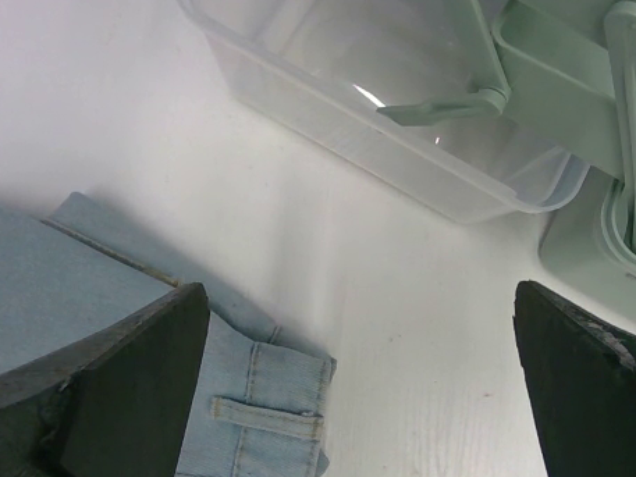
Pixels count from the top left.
Question: I need the actual distance from the surface at (63,259) to the surface at (581,109), not the on-screen one.
(A) 0.461 meters (B) 0.264 meters
Answer: (B)

Question: Distance from camera: which is greater, the surface at (142,66) or the surface at (607,104)?
(A) the surface at (607,104) (B) the surface at (142,66)
Answer: (B)

Question: Ranking the surface at (110,454) and the surface at (17,135) by distance from the camera, which comes out farther?
(A) the surface at (110,454) (B) the surface at (17,135)
Answer: (B)

Question: Which is at a greater distance from the camera, the surface at (390,184) or the surface at (581,109)?
(A) the surface at (390,184) (B) the surface at (581,109)
Answer: (A)

Question: Looking at this photo, what's the depth of the surface at (63,259)?
(A) 0.300 meters (B) 0.505 meters
Answer: (A)

Question: If you stretched a string from the surface at (607,104) straight to the surface at (17,135), how long would it be?
(A) 0.327 meters (B) 0.163 meters (C) 0.230 meters
Answer: (A)

Question: Estimate the real-world distance between the surface at (142,66) and the surface at (110,454).
(A) 0.308 meters (B) 0.553 meters (C) 0.990 meters
Answer: (A)

